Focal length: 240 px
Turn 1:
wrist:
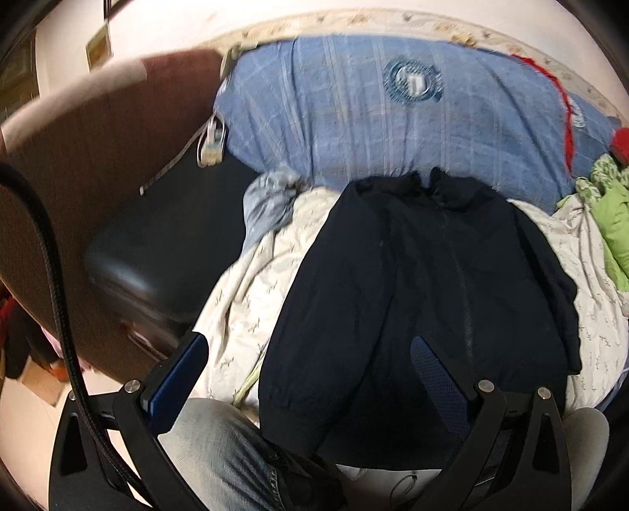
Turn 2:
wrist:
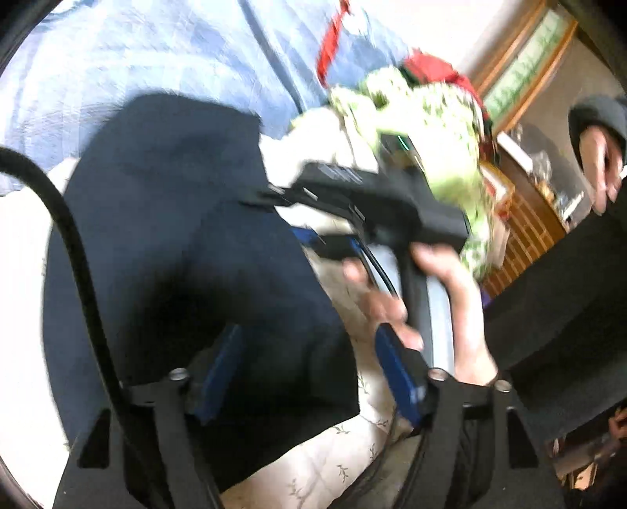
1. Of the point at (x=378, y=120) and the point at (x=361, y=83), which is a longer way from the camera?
point at (x=361, y=83)
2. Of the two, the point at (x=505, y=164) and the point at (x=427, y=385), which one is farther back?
point at (x=505, y=164)
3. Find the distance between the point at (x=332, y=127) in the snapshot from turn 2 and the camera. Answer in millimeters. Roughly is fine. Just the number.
439
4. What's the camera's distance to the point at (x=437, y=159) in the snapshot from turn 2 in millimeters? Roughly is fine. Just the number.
464
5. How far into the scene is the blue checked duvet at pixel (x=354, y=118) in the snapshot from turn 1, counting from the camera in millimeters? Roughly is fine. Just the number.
526
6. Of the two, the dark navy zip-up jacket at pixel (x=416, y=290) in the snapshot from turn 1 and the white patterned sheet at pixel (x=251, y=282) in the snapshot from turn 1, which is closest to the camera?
dark navy zip-up jacket
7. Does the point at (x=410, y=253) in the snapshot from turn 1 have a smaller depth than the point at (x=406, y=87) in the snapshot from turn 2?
yes
